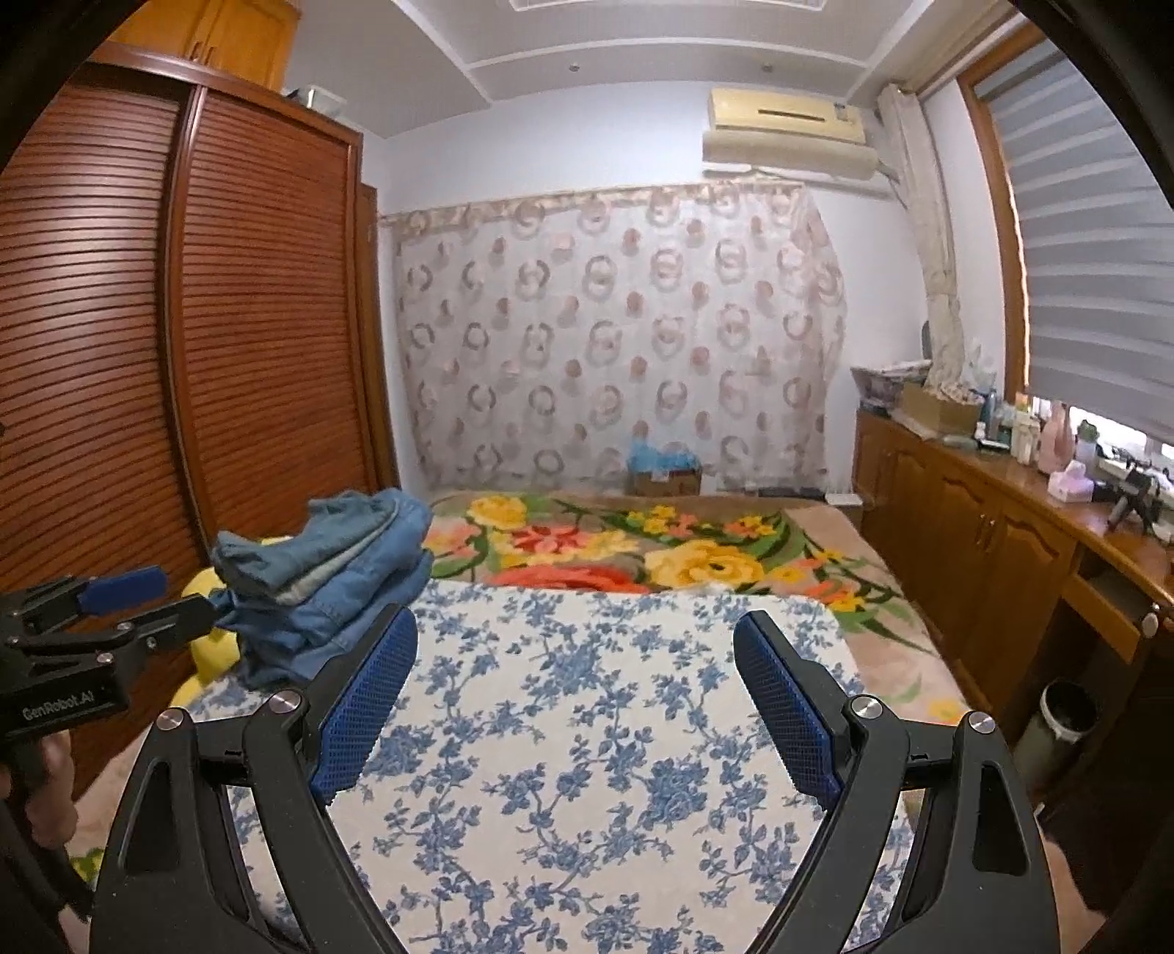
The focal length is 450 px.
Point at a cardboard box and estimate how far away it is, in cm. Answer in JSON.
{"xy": [674, 481], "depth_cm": 197.6}
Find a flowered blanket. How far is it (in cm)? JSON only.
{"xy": [609, 544], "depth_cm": 129.0}
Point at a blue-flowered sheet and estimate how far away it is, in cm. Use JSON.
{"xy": [577, 780], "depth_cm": 29.2}
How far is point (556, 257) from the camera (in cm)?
197.9
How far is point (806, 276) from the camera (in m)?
1.767
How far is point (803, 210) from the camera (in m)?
1.657
